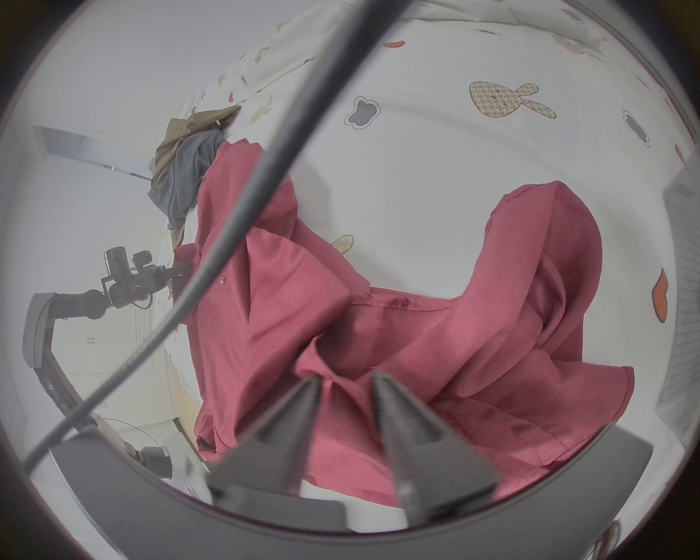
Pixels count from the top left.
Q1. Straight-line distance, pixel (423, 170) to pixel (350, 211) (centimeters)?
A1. about 7.4 cm

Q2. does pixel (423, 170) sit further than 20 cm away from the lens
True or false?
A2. false

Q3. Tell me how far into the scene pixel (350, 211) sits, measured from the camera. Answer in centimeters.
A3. about 16.9 cm

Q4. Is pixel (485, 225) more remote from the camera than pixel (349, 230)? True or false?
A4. false

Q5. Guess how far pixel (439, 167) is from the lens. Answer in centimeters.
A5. about 13.1 cm

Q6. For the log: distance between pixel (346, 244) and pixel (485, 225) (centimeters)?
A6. about 11.3 cm

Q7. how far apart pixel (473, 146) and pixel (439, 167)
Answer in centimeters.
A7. about 3.6 cm

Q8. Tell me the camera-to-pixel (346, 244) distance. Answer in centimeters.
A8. about 16.7 cm

